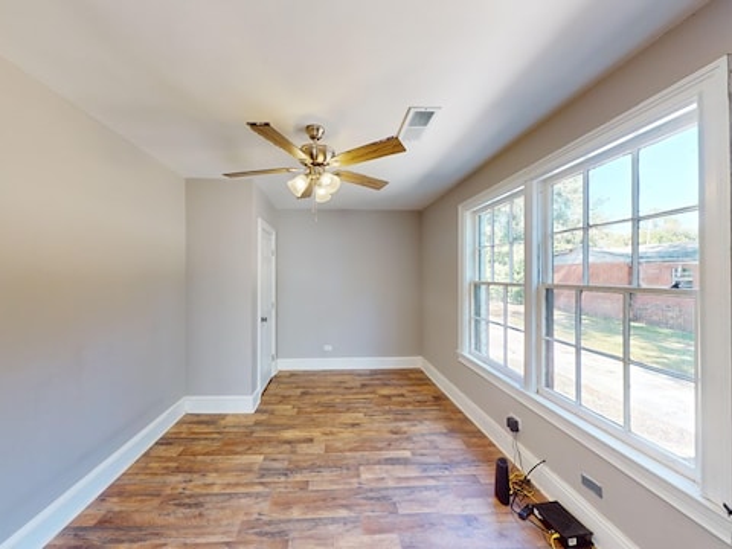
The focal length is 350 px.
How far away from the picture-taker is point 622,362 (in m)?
1.92

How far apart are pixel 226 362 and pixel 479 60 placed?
337 cm

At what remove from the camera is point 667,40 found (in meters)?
1.56

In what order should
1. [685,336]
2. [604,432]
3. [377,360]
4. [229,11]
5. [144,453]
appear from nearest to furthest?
[229,11]
[685,336]
[604,432]
[144,453]
[377,360]

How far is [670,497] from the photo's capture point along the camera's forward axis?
1.54 m

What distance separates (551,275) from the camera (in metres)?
2.48

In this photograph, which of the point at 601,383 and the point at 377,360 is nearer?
the point at 601,383

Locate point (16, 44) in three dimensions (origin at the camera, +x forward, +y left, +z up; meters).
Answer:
(1.44, 1.58, 1.03)

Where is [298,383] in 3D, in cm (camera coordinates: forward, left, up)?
(460, 94, -147)

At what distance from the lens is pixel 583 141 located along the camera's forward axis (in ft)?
6.63

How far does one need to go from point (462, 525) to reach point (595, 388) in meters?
1.11

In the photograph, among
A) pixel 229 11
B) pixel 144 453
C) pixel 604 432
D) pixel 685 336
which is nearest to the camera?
pixel 229 11

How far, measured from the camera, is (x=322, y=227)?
5263 millimetres

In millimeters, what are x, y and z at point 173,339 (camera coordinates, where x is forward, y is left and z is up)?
(3237, 1894, -633)

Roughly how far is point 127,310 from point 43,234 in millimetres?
917

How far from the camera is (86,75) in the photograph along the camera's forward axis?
167 cm

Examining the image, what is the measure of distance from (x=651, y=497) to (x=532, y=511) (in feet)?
2.38

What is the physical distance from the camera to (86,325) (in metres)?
2.05

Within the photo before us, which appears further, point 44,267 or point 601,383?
point 601,383

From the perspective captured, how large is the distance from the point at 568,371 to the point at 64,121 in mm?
3426

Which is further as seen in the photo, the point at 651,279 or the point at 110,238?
the point at 110,238

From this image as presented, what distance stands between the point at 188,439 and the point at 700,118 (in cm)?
384

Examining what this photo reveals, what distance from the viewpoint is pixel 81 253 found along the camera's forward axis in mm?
2011
